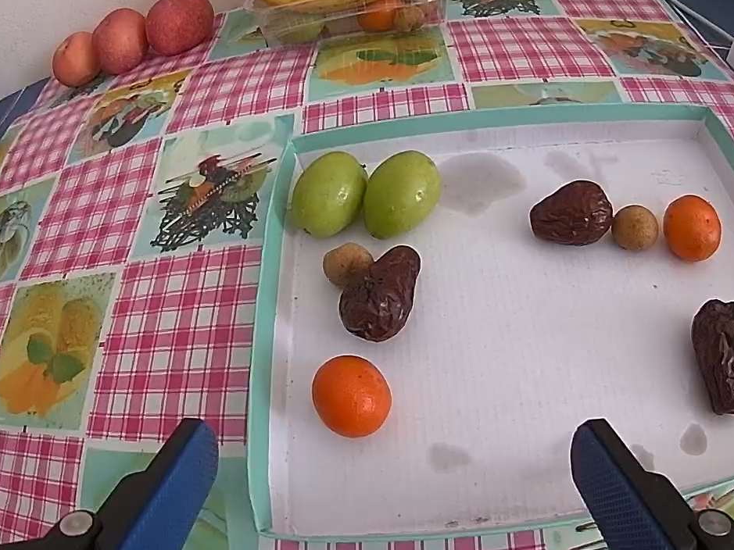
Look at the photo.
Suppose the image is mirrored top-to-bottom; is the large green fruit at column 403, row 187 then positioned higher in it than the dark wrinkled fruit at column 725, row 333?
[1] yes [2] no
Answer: 2
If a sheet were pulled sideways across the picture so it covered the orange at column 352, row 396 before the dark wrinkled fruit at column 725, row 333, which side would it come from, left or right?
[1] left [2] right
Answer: 1
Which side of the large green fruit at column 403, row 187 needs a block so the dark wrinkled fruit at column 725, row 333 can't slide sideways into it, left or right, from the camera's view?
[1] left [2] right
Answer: 2
